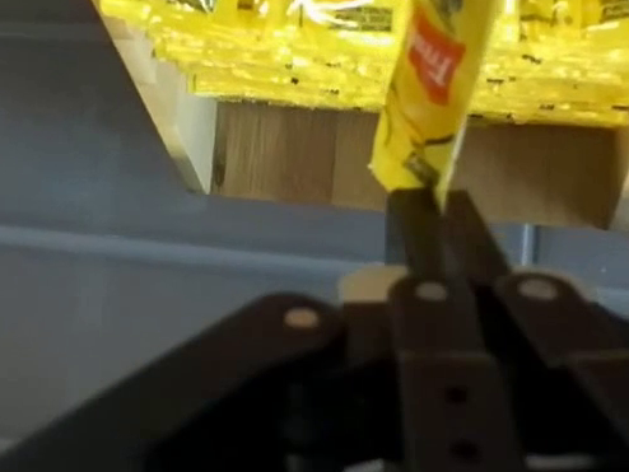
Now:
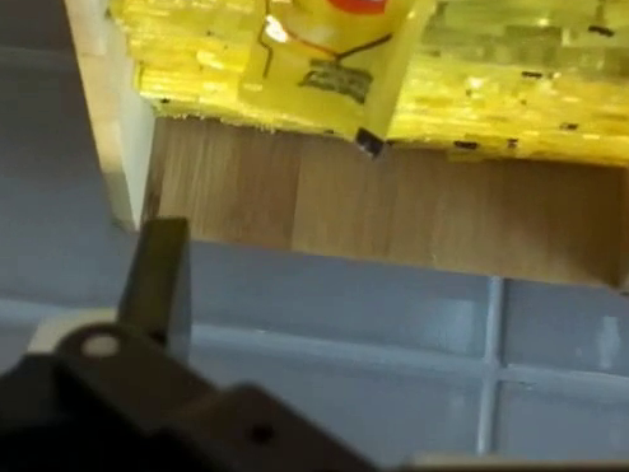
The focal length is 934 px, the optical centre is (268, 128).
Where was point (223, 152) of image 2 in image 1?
[273, 128]
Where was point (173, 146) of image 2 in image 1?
[233, 125]
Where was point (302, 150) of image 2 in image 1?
[337, 124]
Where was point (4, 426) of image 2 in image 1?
on the gripper
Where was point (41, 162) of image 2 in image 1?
[140, 125]
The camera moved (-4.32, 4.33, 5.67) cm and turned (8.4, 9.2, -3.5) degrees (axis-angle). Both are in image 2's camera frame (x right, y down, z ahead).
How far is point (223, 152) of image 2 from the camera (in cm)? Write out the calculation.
Match in image 1: (273, 128)
Lens distortion: small
With the camera's turn undone = (273, 128) rotated by (-8.4, -9.2, 3.5) degrees = (117, 263)
Disparity in y = 263 - 152 = 111 px
Pixels from centre = 263 - 128 = 135 px
Depth = (focal length * move down - pixels from centre * move ahead) / disparity = (934 * 4.33 - 135 * 5.67) / 111 = (4044.22 - 765.45) / 111 = 3278.77 / 111 = 29.5 cm
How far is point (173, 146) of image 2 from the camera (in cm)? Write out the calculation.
Match in image 1: (233, 125)
Lens distortion: small
With the camera's turn undone = (233, 125) rotated by (-8.4, -9.2, 3.5) degrees = (75, 257)
Disparity in y = 257 - 146 = 111 px
Pixels from centre = 257 - 128 = 129 px
Depth = (focal length * move down - pixels from centre * move ahead) / disparity = (934 * 4.33 - 129 * 5.67) / 111 = (4044.22 - 731.43) / 111 = 3312.79 / 111 = 29.8 cm
